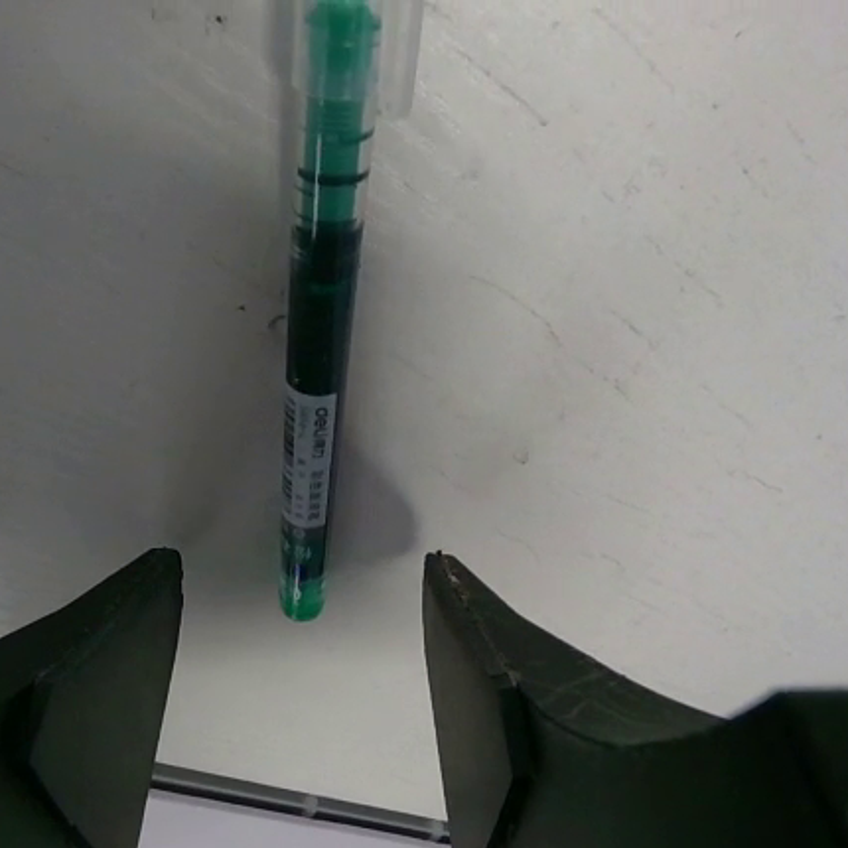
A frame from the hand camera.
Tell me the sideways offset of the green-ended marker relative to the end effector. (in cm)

right 0.9

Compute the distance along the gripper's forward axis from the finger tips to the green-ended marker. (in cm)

1.2

